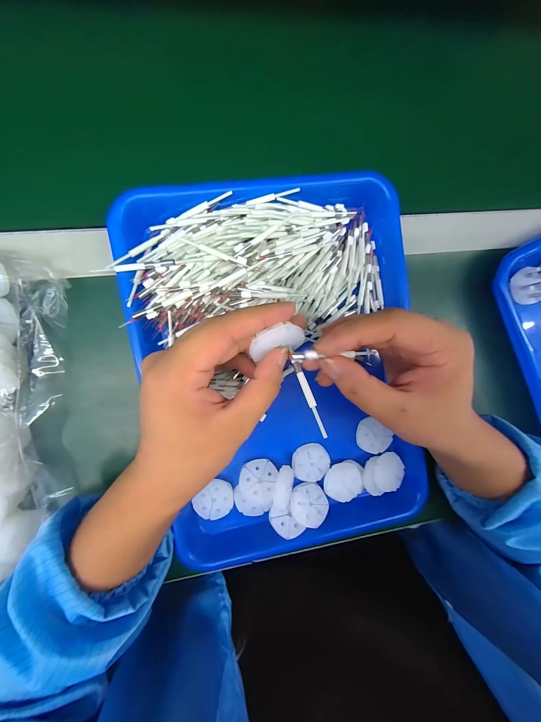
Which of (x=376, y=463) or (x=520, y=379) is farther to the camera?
(x=520, y=379)

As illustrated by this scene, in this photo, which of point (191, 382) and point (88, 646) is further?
point (88, 646)

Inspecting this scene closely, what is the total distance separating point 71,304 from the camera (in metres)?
0.234

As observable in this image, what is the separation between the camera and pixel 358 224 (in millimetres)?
255

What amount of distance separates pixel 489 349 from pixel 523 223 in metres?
0.253

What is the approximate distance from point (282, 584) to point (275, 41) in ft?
3.226

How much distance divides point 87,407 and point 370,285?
0.961 ft

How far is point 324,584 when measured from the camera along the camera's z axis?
280mm

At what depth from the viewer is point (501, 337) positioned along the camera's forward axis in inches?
12.15

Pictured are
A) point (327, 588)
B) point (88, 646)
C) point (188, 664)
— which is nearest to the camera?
point (88, 646)

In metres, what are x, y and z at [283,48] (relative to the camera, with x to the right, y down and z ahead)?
(0.030, -0.693, 0.592)

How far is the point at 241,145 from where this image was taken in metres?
0.711

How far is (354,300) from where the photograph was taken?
0.262 metres

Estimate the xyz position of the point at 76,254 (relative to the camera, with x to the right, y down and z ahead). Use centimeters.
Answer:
(-18.0, -9.9, 24.8)

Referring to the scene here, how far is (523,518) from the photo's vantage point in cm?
21.7

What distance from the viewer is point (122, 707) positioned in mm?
182

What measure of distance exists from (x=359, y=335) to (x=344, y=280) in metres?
0.113

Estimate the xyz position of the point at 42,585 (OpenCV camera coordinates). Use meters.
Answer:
(-0.147, 0.145, 0.173)

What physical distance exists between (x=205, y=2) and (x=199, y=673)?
39.89 inches

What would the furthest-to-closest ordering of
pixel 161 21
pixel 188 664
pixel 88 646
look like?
pixel 161 21 → pixel 188 664 → pixel 88 646

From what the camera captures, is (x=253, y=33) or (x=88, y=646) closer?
(x=88, y=646)

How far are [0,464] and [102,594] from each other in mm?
126

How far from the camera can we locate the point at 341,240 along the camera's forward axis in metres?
0.251
